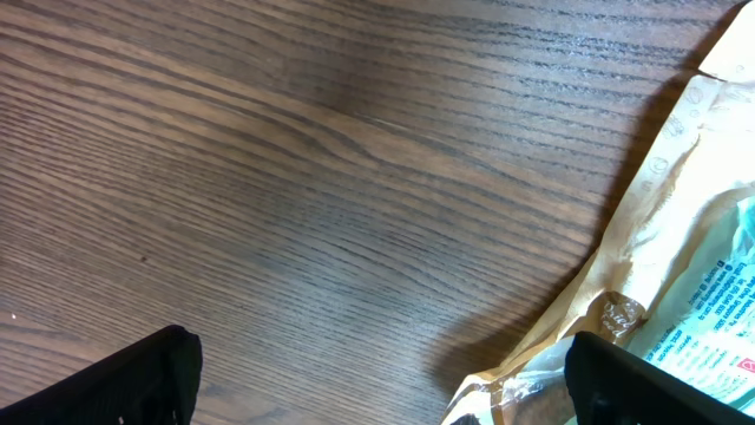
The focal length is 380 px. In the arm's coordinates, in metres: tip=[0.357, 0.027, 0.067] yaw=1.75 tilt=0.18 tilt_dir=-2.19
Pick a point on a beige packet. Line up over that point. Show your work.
Beige packet: pixel (696, 175)
Spot straight below the gripper: (399, 238)
Gap right in the picture ≈ 0.100 m
Gap up in the picture ≈ 0.035 m
Picture right, in the arm's axes = (cos(yaw), sin(yaw)) = (cos(1.75), sin(1.75)) = (-0.178, 0.984)
Picture up, in the arm's axes = (-sin(yaw), cos(yaw)) = (-0.984, -0.178)
Move = gap right * picture right + gap up * picture up = 0.100 * (-0.178, 0.984) + 0.035 * (-0.984, -0.178) = (-0.052, 0.092) m
Target = tip + move = (0.357, 0.027) + (-0.052, 0.092) = (0.305, 0.119) m
Length of the move = sqrt((-0.052)^2 + 0.092^2) = 0.106 m
Lined up before the move (within 0.02 m)? 0.106 >= 0.02, so no
